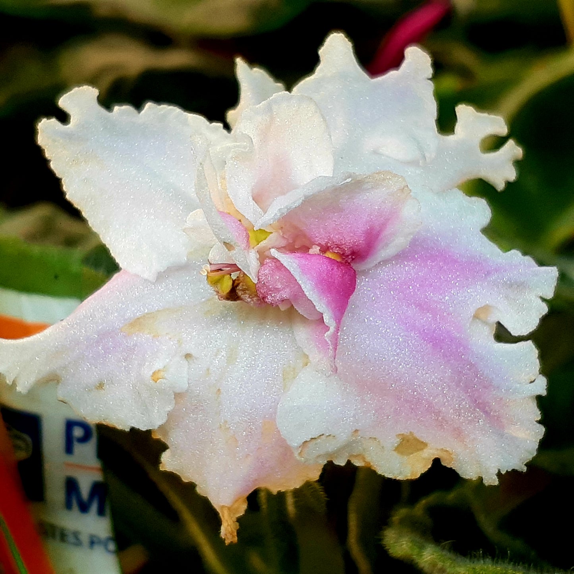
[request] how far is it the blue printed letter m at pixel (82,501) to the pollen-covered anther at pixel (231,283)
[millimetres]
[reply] That's roughly 38 millimeters.
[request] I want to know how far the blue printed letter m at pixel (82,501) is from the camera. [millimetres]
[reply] It's about 123 millimeters away.
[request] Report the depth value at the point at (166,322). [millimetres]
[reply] It's about 105 millimeters away.
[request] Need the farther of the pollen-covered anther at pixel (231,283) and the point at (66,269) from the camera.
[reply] The point at (66,269), by depth.
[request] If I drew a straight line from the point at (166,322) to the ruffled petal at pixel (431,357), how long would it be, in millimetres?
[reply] Around 26 millimeters.
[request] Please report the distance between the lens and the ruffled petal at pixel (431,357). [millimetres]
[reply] Close to 100 millimeters.
